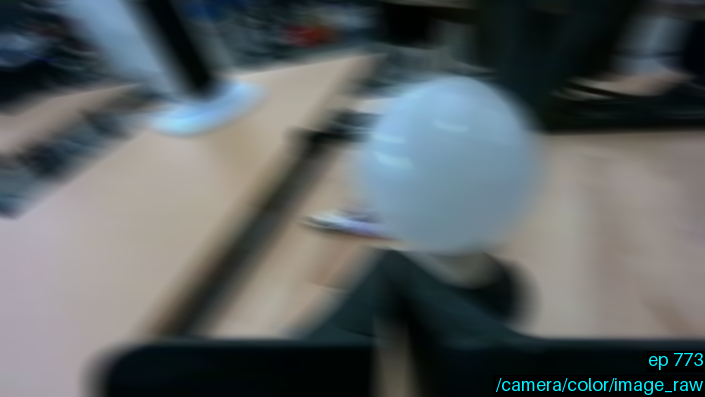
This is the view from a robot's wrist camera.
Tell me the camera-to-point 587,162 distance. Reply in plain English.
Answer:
That's 485 millimeters.
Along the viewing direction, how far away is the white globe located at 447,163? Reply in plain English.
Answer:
103 millimeters from the camera.
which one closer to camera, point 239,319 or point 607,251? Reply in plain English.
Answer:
That would be point 607,251.
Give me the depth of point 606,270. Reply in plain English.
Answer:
Roughly 363 millimeters from the viewpoint.
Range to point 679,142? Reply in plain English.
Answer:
Approximately 466 millimeters.
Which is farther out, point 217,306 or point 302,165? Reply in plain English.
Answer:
Point 302,165, by depth.
